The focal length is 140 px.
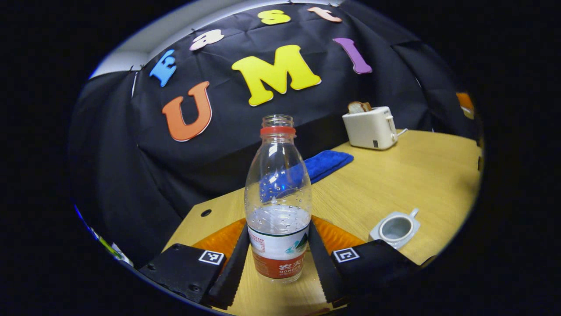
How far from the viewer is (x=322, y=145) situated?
1.874 ft

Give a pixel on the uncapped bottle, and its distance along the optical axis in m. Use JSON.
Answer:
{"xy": [278, 197], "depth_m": 0.095}

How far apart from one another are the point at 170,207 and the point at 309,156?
75.5 centimetres

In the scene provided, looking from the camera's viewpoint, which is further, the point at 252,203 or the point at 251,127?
the point at 251,127

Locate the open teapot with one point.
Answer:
(395,229)

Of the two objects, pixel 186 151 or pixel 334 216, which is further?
pixel 186 151

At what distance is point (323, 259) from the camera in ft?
0.216

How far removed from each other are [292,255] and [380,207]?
0.212 metres

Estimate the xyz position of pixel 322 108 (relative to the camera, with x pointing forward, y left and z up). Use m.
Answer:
(0.518, -0.177, 0.239)

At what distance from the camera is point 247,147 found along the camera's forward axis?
529mm

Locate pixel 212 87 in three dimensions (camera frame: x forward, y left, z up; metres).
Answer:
(0.484, 0.299, 0.365)

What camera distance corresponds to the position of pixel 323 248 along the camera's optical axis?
7.6cm

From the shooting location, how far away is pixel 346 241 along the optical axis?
79 mm

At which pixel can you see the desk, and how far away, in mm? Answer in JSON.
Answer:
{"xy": [394, 175], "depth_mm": 261}

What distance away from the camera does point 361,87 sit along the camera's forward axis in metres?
0.489

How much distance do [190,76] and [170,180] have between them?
60.9cm

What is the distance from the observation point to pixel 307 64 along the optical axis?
0.469 meters

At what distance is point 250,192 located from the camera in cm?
10.1

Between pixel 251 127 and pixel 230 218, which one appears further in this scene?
pixel 251 127

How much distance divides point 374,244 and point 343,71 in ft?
2.301
